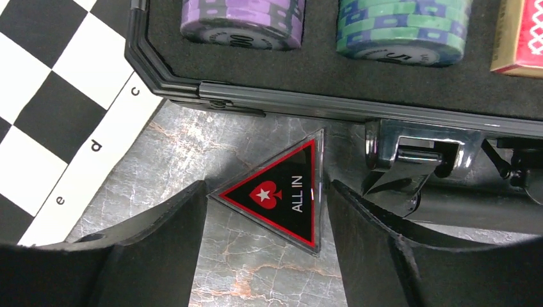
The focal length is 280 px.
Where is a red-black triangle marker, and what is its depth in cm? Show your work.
Pixel: (274, 194)
Edge pixels: (265, 161), (318, 253)
Size in pixels = sqrt((318 - 265)^2 + (253 - 161)^2) = 106 px
True size ≈ 5.9 cm
Depth = focal length * true size / size in pixels = 280 * 5.9 / 106 = 15.6 cm
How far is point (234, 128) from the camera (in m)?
0.151
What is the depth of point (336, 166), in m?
0.152
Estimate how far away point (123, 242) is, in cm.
6.9
